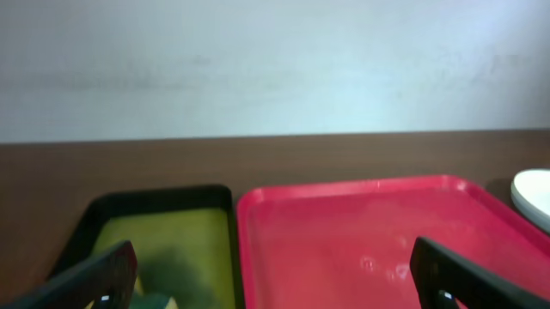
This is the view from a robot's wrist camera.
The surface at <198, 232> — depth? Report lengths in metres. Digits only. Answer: 0.377
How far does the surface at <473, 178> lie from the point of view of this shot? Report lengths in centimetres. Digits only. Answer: 53.4
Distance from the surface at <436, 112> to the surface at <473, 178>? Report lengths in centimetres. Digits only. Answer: 23.3
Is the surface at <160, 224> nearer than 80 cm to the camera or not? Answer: yes
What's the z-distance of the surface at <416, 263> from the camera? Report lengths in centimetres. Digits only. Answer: 9.3
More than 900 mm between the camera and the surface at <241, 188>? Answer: no
